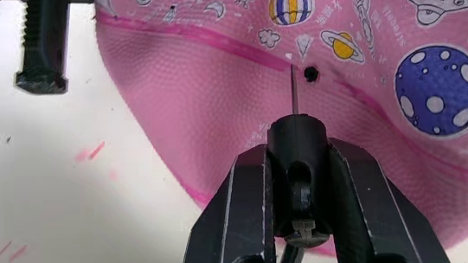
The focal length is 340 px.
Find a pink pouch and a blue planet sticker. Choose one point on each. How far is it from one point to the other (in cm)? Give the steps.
Pink pouch: at (415, 21), depth ≈ 9.4 cm
Blue planet sticker: at (440, 86), depth ≈ 8.8 cm
Difference in the image plane ≈ 2.0 cm
Depth difference = 9.4 − 8.8 = 0.6 cm
Distance = √(difference in the image plane² + depth difference²) = √(2.0² + 0.6²) = 2.1 cm
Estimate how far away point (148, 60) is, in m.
0.130
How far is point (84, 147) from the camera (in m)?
0.230
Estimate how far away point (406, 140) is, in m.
0.104
